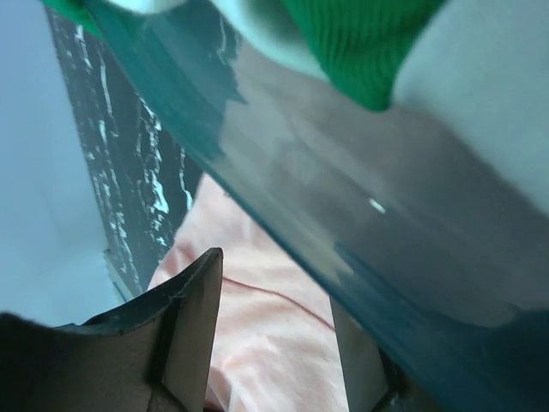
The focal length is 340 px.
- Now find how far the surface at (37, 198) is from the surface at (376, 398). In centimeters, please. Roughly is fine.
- 58 cm.
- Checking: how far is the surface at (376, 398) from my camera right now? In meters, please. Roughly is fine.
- 0.08 m.
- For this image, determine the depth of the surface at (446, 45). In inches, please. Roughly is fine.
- 3 in.
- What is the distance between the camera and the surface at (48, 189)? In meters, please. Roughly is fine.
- 0.50 m.
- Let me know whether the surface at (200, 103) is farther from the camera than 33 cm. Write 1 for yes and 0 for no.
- 0
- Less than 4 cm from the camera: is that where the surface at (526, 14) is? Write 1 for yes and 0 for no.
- 0
